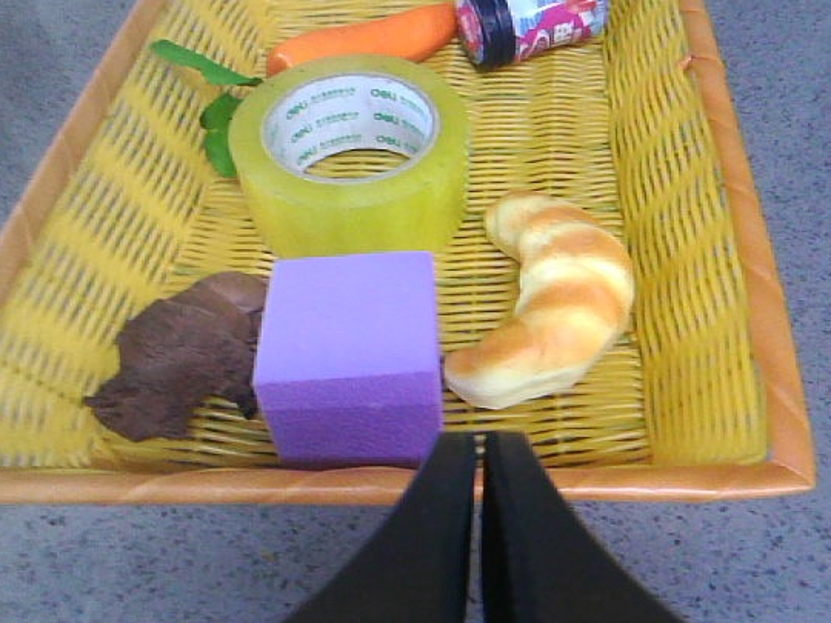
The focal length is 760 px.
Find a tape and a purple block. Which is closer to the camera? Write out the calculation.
Tape: at (331, 106), depth ≈ 38.1 cm
Purple block: at (348, 383), depth ≈ 24.5 cm
Depths: 24.5 < 38.1
Closer to the camera: purple block
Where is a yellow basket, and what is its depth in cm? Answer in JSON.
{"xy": [617, 122], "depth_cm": 40.9}
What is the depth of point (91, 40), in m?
0.468
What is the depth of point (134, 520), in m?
0.290
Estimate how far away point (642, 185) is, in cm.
36.6
